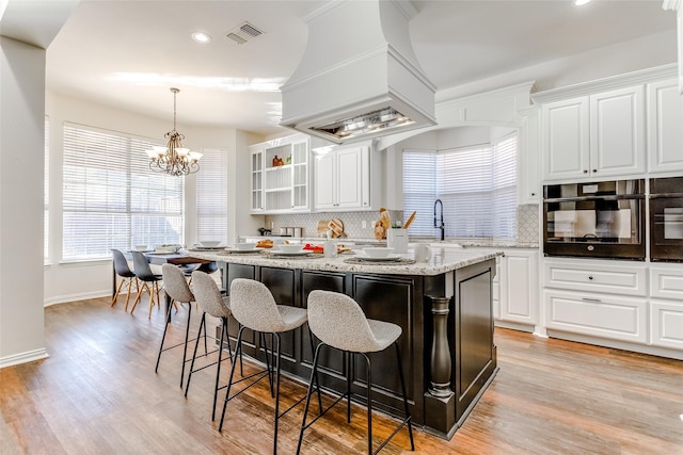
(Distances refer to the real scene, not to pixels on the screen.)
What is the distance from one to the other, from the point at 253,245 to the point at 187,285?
0.60 m

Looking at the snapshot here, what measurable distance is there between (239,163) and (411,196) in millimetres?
3455

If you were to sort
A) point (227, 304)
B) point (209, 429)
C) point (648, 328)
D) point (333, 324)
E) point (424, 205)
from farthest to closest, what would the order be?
point (424, 205), point (648, 328), point (227, 304), point (209, 429), point (333, 324)

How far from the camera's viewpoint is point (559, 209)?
3414 millimetres

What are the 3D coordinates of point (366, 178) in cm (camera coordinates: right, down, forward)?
(37, -72, 496)

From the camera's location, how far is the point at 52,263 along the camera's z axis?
488 centimetres

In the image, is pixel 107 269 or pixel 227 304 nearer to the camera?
pixel 227 304

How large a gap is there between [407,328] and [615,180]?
265 cm

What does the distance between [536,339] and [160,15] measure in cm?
472

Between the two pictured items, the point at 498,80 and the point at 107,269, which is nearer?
the point at 498,80

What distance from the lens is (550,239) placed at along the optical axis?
3467 mm

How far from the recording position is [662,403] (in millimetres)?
2225

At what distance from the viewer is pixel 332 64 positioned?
2.55m

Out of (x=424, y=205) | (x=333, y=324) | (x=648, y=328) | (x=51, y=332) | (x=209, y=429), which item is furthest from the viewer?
(x=424, y=205)

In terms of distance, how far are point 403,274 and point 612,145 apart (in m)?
2.72

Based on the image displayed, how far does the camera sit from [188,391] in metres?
2.39

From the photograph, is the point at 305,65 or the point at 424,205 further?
the point at 424,205

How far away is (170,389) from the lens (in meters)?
2.42

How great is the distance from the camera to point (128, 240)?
18.8ft

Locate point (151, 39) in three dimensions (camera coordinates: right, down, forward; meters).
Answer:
(-1.89, -1.86, 3.36)

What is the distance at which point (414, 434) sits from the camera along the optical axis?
191 cm

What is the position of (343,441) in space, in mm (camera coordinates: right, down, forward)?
(9, 1154, 1824)

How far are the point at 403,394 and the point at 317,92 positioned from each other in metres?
2.17
